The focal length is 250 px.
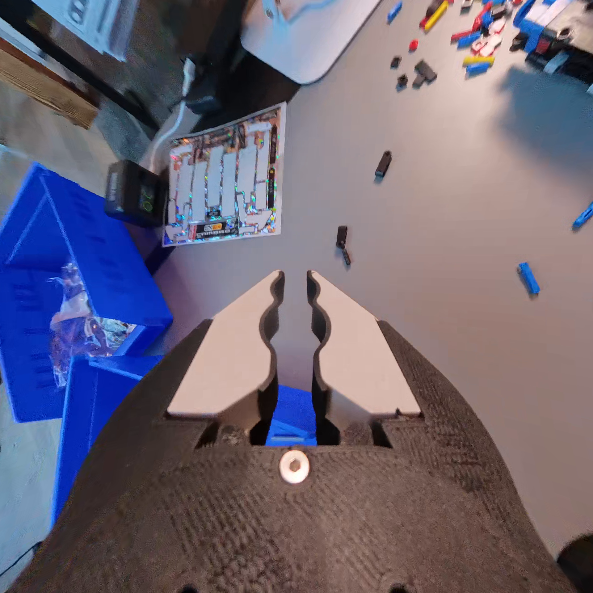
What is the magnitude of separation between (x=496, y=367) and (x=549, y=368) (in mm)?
31

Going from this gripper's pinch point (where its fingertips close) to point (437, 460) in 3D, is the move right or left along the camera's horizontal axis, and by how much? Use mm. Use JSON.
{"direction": "right", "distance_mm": 31}

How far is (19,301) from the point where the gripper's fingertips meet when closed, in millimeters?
508

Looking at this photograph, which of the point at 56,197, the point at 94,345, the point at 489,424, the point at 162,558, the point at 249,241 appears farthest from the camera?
the point at 94,345

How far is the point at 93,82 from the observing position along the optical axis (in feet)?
4.428

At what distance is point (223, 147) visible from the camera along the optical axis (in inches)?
13.06

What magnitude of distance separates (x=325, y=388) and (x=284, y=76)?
0.373m

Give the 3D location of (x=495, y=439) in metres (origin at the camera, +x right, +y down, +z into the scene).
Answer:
(0.154, 0.110, 0.192)

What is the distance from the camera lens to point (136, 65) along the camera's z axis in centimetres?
167.2

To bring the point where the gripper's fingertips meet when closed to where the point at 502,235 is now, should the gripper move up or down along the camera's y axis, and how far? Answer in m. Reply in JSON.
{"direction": "up", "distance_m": 0.034}

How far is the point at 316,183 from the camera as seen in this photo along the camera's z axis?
0.273m

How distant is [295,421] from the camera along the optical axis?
166 mm

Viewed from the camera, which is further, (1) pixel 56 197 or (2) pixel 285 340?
(1) pixel 56 197

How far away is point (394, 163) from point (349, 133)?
61 millimetres

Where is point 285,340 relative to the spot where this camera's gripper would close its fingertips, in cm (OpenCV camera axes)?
(-1.2, 6.3, 12.2)

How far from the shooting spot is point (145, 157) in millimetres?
407

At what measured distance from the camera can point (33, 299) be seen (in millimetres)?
415

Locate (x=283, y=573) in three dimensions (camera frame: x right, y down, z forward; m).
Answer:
(-0.002, 0.042, 0.038)

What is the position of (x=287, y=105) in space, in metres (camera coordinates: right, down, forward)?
(-0.011, -0.227, 0.297)

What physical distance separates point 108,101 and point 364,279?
249.8cm

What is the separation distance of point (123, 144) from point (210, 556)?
223.6 cm

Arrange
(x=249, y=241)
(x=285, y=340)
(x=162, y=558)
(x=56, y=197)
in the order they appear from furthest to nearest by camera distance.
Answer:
(x=56, y=197) > (x=249, y=241) > (x=285, y=340) > (x=162, y=558)

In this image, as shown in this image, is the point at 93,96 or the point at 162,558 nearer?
the point at 162,558

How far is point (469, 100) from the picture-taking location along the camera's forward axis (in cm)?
21.5

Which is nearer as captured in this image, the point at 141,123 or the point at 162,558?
the point at 162,558

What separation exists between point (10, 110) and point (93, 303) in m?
4.099

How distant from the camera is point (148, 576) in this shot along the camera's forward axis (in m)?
0.038
